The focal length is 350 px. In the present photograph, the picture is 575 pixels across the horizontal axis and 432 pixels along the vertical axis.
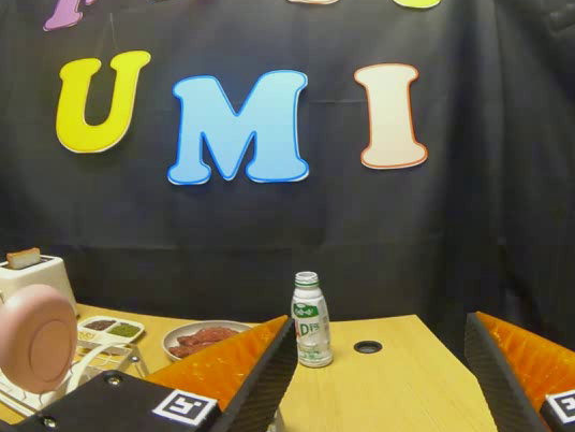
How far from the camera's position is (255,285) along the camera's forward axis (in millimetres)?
839

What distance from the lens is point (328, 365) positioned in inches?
21.37

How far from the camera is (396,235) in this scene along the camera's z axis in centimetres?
80.6

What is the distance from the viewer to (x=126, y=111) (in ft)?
2.727

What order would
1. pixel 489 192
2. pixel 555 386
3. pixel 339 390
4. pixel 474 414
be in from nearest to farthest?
pixel 555 386
pixel 474 414
pixel 339 390
pixel 489 192

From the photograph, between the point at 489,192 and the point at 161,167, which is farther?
the point at 161,167

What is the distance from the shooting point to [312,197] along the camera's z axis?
821 millimetres

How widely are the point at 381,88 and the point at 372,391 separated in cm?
74.7

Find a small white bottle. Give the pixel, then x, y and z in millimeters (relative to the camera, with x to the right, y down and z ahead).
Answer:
(310,319), at (28, 186, 534)

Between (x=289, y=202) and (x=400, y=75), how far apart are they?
457mm

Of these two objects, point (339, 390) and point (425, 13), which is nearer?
point (339, 390)

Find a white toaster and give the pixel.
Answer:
(30, 277)

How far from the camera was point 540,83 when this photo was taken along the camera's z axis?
1.929 ft

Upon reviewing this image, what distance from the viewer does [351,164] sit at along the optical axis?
2.648 ft

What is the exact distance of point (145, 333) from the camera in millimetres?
677

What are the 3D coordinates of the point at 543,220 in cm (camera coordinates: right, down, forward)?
(54.5, 2.5, 61.6)

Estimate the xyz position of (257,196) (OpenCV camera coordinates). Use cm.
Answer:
(-7.1, -5.2, 83.0)

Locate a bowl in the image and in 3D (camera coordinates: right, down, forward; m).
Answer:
[204, 336], at (-0.172, 0.262, 0.630)

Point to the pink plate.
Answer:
(34, 337)

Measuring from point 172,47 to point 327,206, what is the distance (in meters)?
0.641

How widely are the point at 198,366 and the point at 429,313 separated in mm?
830
